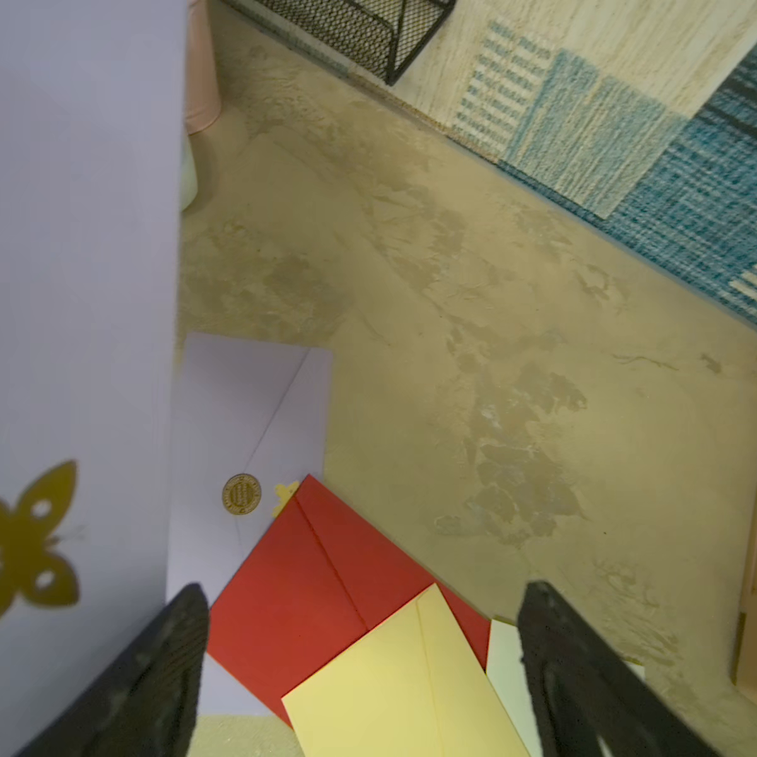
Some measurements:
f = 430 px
Which half of the photo, right or left, would you crop off to get rid of the round gold seal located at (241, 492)? Return JSON.
Answer:
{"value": "left"}
To slide the round gold seal away from the centre of the photo, which side of it should you push on, left or right? Return JSON.
Answer:
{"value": "right"}
